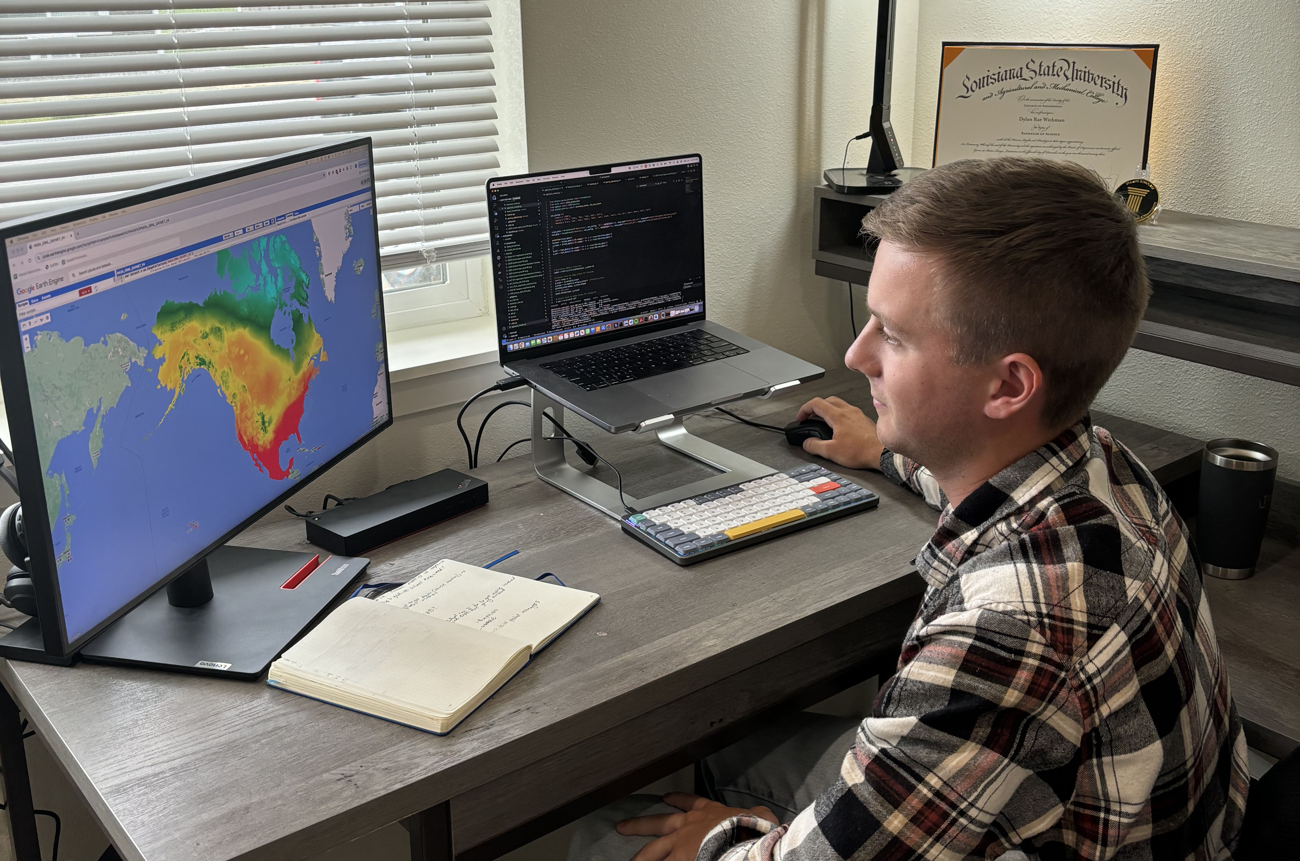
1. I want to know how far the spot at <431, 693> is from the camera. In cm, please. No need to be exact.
I'd estimate 146 centimetres.
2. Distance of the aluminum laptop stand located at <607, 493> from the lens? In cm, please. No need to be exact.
About 186 centimetres.
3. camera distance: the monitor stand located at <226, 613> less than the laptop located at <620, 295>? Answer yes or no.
Yes.
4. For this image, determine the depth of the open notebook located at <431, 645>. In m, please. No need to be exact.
Close to 1.52 metres.
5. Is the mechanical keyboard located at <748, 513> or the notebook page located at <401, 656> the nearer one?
The notebook page is closer.
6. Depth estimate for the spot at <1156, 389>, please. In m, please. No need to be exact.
Somewhere near 2.21 metres.
